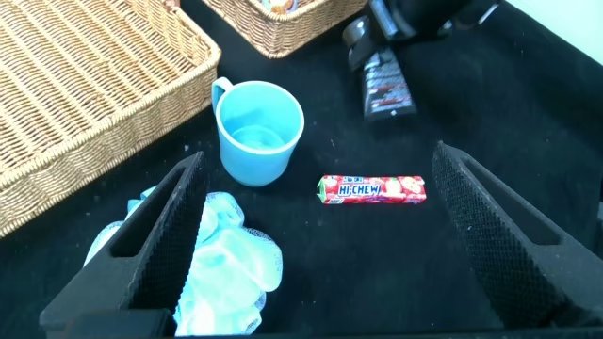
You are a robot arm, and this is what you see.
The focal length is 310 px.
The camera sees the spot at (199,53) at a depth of 35.5 cm.
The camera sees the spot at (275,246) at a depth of 23.8 cm.
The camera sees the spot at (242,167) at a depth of 29.1 cm.
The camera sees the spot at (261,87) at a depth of 28.9 cm.
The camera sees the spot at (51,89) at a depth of 33.3 cm.
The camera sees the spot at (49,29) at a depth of 36.4 cm.
